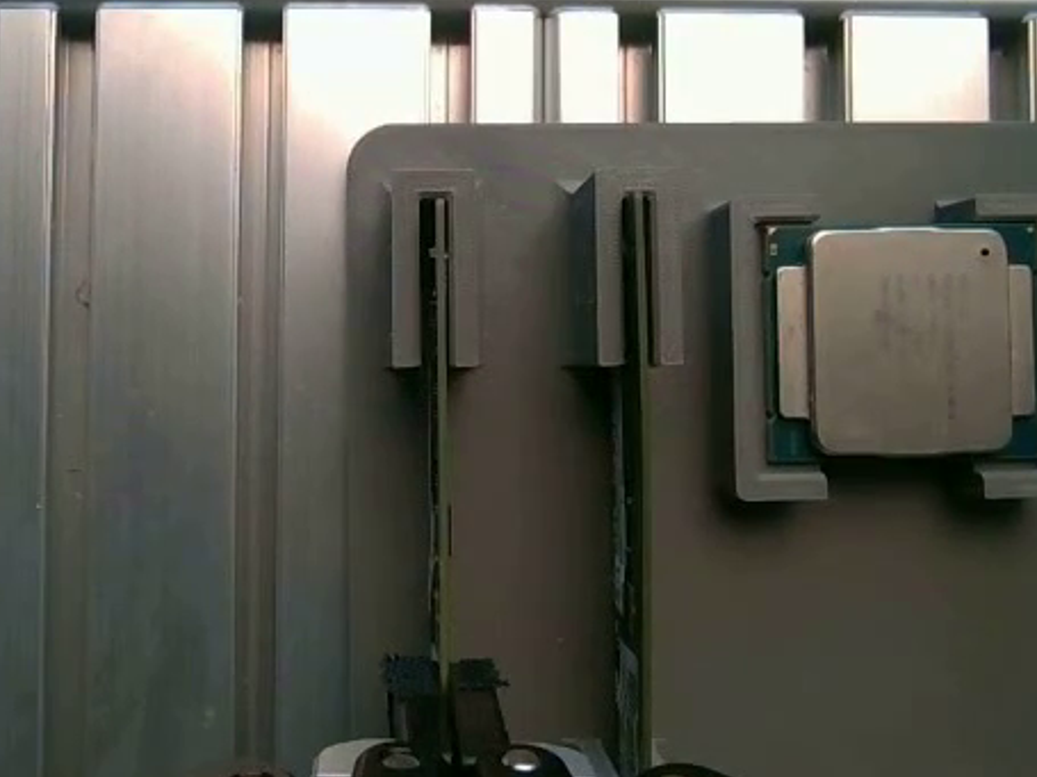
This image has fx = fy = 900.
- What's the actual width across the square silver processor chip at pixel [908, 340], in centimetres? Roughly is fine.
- About 4 centimetres.
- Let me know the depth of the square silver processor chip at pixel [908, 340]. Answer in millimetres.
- 165 millimetres.
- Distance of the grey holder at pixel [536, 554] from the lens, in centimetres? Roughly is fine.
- Around 18 centimetres.
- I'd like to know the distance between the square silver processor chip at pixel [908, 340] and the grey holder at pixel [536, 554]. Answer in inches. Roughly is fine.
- Somewhere around 3 inches.
